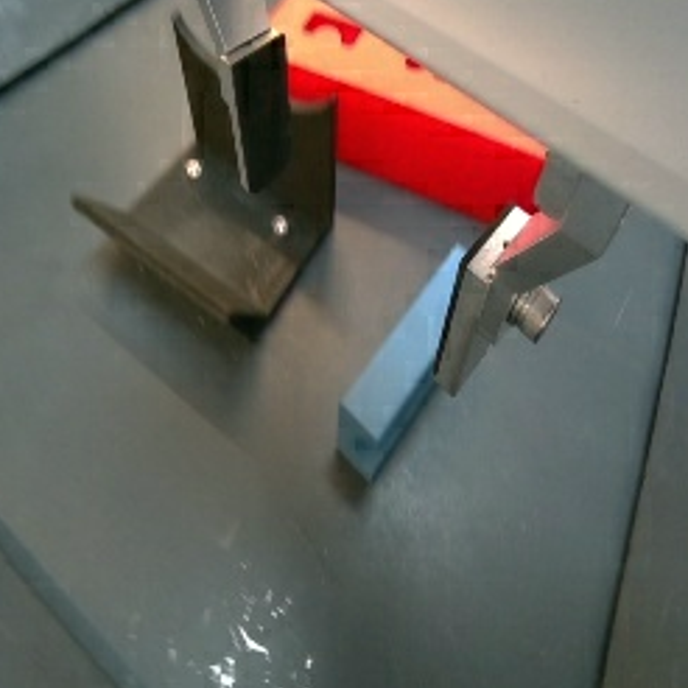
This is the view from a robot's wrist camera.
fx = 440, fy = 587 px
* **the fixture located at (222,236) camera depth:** 28.1 cm.
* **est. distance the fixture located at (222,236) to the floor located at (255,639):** 18.0 cm.
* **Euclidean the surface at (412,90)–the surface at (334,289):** 11.1 cm.
